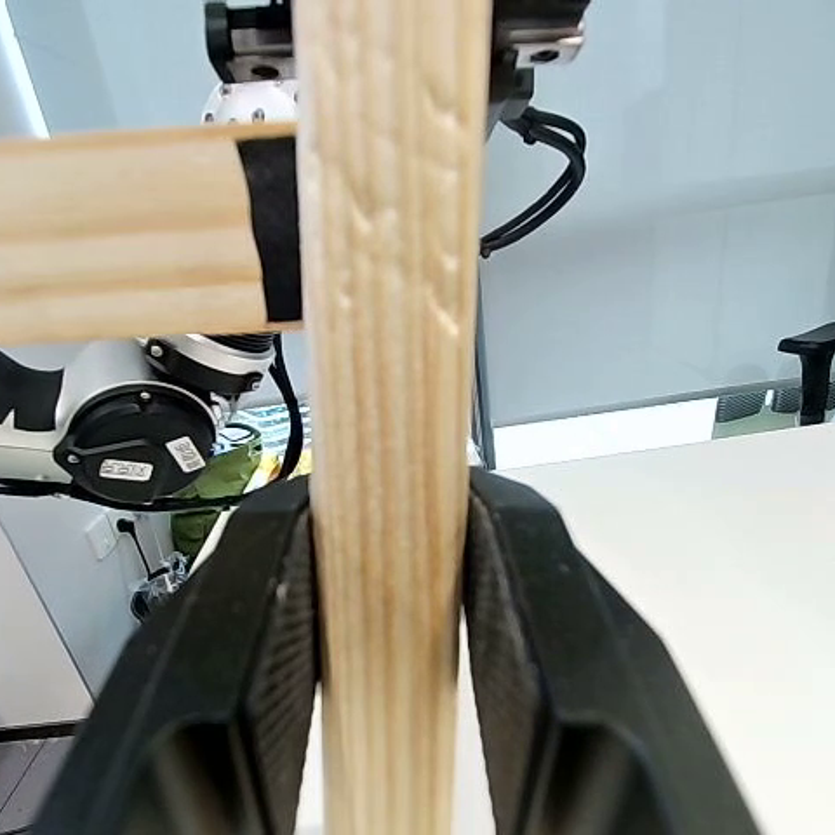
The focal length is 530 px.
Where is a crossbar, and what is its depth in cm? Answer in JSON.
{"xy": [46, 235], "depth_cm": 8.3}
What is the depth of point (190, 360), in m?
0.288
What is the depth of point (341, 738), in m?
0.086
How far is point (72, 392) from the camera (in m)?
0.288
